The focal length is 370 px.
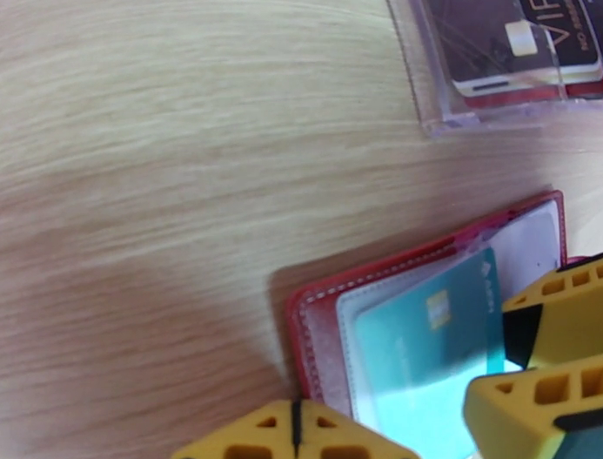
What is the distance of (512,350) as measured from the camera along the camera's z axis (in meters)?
0.112

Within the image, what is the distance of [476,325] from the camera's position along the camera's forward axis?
106 millimetres

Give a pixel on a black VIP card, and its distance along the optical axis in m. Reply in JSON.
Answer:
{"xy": [532, 24], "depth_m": 0.082}

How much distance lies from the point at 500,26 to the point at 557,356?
0.116 metres

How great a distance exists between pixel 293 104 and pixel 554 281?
0.364ft

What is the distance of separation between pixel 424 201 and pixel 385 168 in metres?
0.018

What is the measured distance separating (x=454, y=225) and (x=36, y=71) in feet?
0.433

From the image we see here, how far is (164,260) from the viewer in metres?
0.078

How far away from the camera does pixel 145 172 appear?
75 mm

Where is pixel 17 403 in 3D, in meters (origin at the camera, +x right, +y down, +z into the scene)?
(-0.071, 0.043, 0.060)

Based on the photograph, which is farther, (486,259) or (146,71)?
(486,259)

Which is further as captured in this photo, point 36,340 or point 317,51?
point 317,51

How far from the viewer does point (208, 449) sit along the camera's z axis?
2.48 inches

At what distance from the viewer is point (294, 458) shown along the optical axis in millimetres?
62

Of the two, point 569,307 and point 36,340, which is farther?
point 569,307

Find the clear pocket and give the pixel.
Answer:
(350,312)

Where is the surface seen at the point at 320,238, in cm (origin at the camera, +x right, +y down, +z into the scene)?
(0.5, 0.2, 9.5)

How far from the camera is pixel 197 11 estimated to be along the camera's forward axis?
0.076 metres

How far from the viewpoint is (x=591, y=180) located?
0.189 meters
